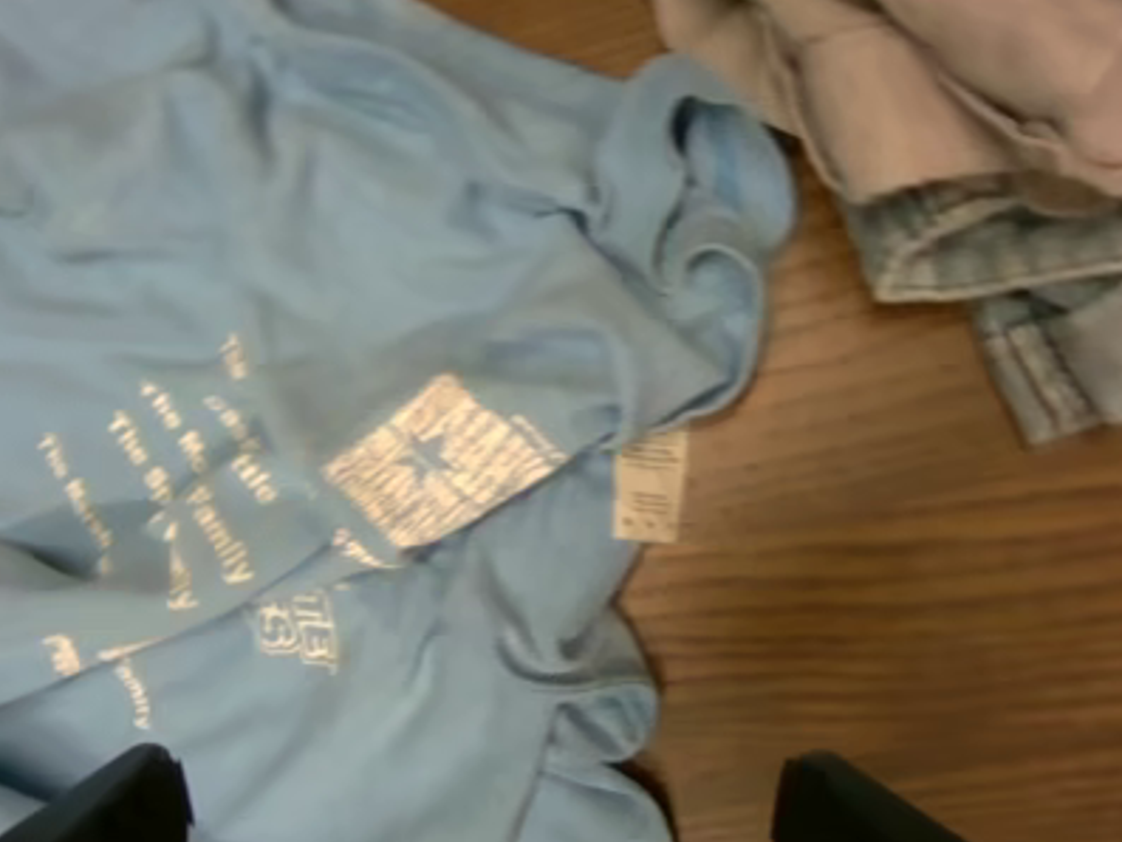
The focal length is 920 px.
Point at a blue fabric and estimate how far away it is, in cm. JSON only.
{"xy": [182, 504], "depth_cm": 34.1}
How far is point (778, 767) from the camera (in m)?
0.283
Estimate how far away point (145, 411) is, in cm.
34.6
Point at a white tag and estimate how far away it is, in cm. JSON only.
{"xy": [651, 461], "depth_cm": 29.2}
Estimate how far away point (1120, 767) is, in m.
0.257
